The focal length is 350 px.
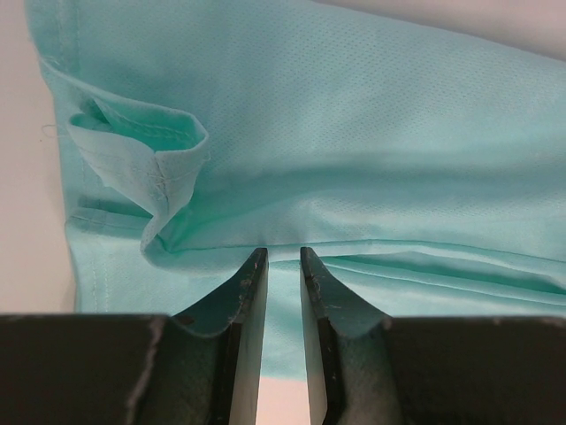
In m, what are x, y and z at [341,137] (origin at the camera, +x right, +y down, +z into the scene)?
(0.025, -0.034, 0.153)

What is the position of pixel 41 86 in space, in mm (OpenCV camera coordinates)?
(-105, -55, 147)

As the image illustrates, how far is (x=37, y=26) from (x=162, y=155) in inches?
2.82

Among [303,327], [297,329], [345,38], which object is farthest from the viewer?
[297,329]

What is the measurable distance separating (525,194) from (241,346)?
0.533 feet

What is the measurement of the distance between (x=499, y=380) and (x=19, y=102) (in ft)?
0.631

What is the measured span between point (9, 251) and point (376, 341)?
0.224 m

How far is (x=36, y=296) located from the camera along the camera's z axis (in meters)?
0.206

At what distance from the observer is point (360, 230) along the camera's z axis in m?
0.170

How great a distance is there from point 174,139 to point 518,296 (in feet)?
0.671

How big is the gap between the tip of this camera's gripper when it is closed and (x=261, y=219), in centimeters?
2.4

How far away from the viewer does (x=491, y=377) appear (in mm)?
31

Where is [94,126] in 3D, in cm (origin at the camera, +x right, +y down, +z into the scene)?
(-8.0, -3.7, 14.2)

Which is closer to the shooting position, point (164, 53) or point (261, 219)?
point (164, 53)

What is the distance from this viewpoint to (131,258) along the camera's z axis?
0.602 feet

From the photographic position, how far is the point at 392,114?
14.6cm

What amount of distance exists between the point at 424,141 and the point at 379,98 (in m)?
0.029

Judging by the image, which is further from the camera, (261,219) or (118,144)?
(261,219)

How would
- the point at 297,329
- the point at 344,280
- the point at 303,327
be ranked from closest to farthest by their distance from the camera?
the point at 303,327
the point at 344,280
the point at 297,329

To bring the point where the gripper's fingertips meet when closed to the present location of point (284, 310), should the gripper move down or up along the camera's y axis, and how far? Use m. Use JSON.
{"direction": "down", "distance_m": 0.039}

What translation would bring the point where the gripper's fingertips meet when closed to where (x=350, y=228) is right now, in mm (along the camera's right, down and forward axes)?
(33, -11, 19)

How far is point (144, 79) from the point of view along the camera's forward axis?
5.65 inches

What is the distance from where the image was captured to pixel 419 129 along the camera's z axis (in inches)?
5.87

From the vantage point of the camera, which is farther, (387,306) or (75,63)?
(387,306)

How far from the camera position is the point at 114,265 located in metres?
0.184

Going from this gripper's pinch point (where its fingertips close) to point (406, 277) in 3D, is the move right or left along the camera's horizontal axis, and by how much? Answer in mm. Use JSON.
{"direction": "right", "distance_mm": 67}

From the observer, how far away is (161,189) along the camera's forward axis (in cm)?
13.4
